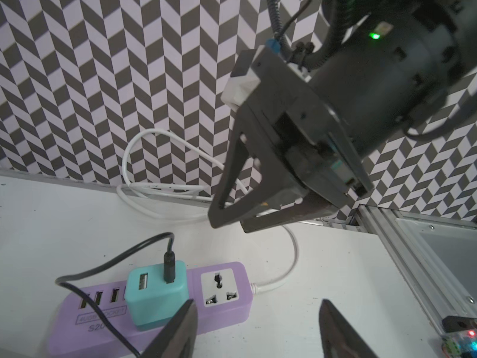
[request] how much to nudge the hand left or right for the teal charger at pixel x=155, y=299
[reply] To line the gripper up with the teal charger at pixel x=155, y=299, it needs to move 66 millimeters left.
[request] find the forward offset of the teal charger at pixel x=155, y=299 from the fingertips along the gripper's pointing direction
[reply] Ignoring sideways offset, the teal charger at pixel x=155, y=299 is ahead of the fingertips along the gripper's pointing direction by 35 millimeters.
